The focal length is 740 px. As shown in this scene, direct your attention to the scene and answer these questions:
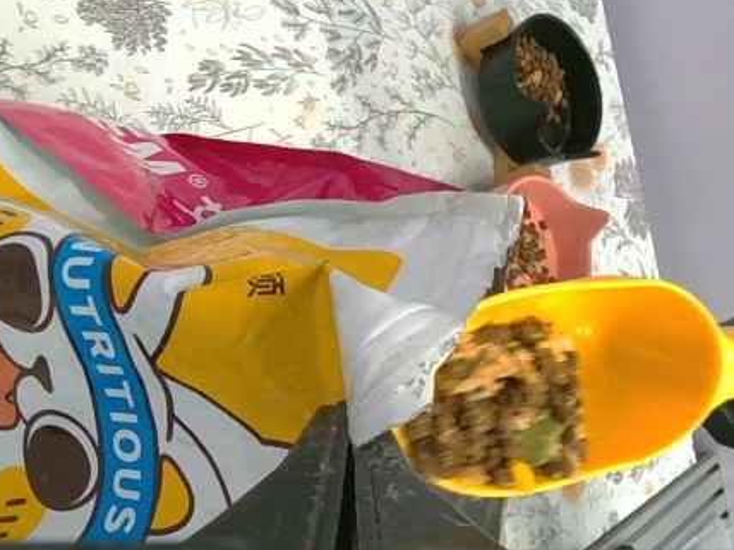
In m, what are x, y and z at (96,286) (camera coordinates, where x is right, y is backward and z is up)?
(-0.061, -0.167, -0.003)

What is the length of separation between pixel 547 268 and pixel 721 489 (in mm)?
416

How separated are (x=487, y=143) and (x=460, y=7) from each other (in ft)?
0.394

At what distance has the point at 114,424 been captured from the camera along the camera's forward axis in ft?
0.541

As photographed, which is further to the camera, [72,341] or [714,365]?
[714,365]

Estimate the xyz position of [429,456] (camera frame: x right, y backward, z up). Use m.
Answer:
(0.017, -0.198, -0.049)

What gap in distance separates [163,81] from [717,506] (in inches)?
29.95

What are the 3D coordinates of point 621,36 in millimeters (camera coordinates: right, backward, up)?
(282, -835, 262)

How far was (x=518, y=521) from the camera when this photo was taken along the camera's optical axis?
620mm

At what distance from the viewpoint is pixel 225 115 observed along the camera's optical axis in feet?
1.604

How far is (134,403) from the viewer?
163 millimetres

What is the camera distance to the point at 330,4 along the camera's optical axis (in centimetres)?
56.2

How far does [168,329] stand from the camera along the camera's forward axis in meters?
0.159

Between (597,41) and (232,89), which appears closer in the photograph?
(232,89)

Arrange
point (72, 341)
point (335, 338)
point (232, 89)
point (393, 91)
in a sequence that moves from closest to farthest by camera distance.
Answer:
1. point (335, 338)
2. point (72, 341)
3. point (232, 89)
4. point (393, 91)

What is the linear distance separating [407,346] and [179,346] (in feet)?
0.173

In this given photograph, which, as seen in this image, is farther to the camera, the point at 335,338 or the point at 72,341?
the point at 72,341

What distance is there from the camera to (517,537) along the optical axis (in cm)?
61.5

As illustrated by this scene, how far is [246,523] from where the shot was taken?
0.084 metres

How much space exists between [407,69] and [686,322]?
425 millimetres

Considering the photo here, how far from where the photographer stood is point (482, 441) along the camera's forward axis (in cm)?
20.1

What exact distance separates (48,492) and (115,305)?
0.161ft

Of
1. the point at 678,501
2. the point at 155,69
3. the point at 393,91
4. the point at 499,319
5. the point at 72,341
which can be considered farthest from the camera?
the point at 678,501
